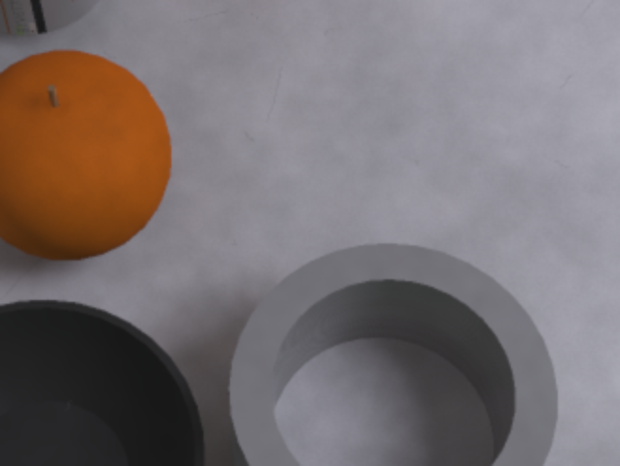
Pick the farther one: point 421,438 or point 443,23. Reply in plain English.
Comparing how far point 421,438 and point 443,23 are from the camera, the farther is point 443,23.
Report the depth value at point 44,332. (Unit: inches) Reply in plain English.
Relative to the camera, point 44,332 sits at a depth of 19.8 in.
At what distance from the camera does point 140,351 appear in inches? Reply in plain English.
Measured from the camera, point 140,351 is 19.5 in away.
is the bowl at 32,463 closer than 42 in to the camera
Yes.
